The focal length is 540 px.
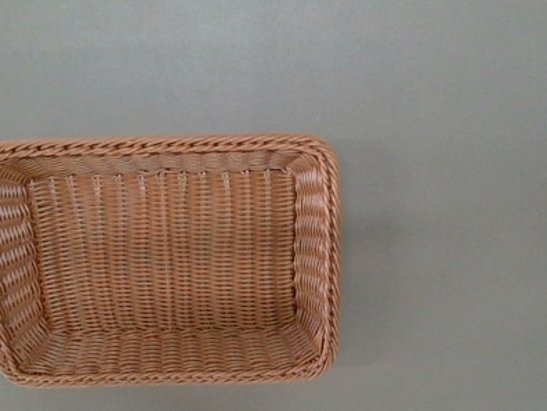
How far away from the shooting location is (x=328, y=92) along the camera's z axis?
0.545 m

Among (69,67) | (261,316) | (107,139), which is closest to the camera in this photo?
(107,139)

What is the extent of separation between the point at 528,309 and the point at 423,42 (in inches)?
12.19

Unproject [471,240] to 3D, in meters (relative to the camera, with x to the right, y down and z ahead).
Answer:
(0.210, 0.038, 0.583)

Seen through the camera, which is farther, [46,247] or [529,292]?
[529,292]

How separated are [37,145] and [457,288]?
453mm

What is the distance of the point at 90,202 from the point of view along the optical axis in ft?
1.772

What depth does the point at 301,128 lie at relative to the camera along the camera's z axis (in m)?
0.549

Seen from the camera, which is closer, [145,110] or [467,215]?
[145,110]

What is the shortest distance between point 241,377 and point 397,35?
36.9 centimetres

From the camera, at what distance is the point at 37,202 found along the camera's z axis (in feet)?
1.757

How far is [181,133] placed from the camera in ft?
1.773

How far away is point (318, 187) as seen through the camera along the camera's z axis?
514 millimetres

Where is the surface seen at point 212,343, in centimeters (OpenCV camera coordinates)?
(-6.5, 14.6, 55.4)

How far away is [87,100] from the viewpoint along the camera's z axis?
0.527 meters

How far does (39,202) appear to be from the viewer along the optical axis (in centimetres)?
53.6

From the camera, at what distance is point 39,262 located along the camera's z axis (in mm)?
546

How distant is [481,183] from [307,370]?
26.4cm

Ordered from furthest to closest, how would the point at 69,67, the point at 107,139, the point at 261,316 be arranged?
the point at 261,316 > the point at 69,67 > the point at 107,139

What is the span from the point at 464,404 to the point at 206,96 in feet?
1.473

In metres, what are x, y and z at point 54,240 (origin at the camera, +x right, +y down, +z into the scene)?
(-0.229, 0.036, 0.544)

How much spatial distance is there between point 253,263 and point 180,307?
3.64 inches

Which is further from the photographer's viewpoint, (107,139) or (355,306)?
(355,306)
